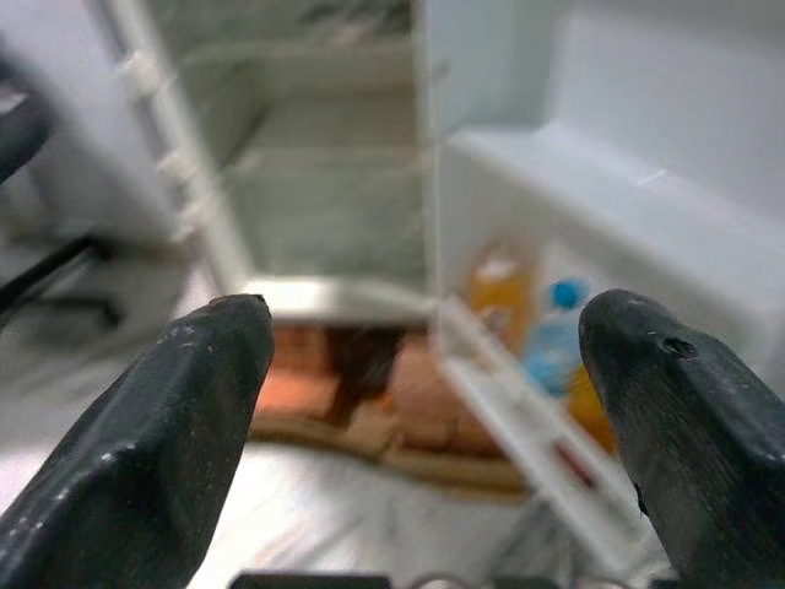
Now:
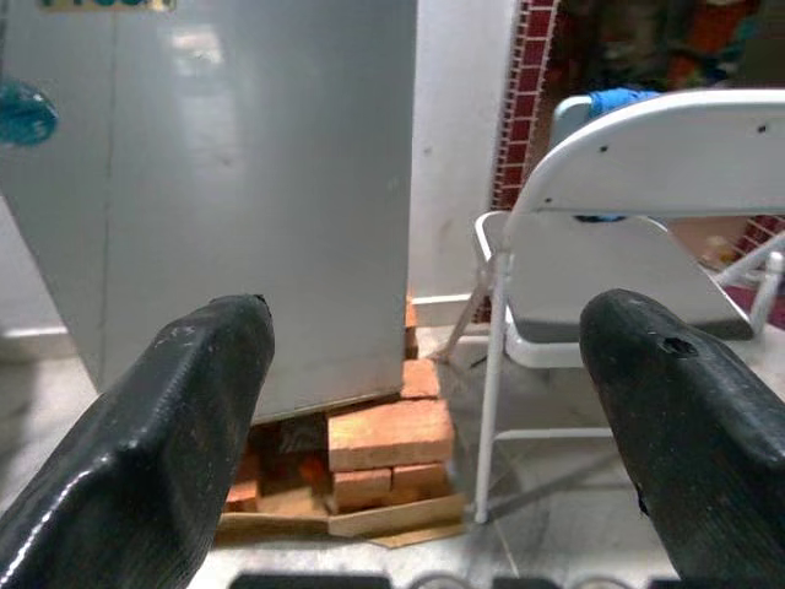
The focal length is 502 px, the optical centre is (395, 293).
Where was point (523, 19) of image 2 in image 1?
out of view
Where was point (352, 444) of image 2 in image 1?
[415, 388]
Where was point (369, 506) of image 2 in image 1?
[430, 451]
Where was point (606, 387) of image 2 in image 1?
on the gripper
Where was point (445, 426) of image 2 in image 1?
hidden
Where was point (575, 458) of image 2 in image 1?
hidden
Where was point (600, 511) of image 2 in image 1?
hidden
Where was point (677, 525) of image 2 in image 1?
on the gripper
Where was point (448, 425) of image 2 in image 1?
hidden
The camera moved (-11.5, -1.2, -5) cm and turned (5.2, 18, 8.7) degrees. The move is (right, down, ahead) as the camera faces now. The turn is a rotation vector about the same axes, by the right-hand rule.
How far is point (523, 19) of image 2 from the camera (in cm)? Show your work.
Same point in image 1: out of view, so can't triangulate
Depth by eye: about 90.5 cm
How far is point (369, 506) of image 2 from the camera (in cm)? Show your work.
Same point in image 1: (430, 451)
Lens distortion: small
Corrected for the turn = (430, 451) rotated by (-5.2, -18, -8.7) degrees = (298, 512)
Disparity in x = 298 - 369 = -71 px
Pixels from centre = 298 - 395 = -97 px
Depth = (focal length * move right - pixels from centre * move ahead) / disparity = (502 * (-11.5) - (-97) * (-5)) / (-71) = (-5773 - 485) / (-71) = -6258 / (-71) = 88.1 cm
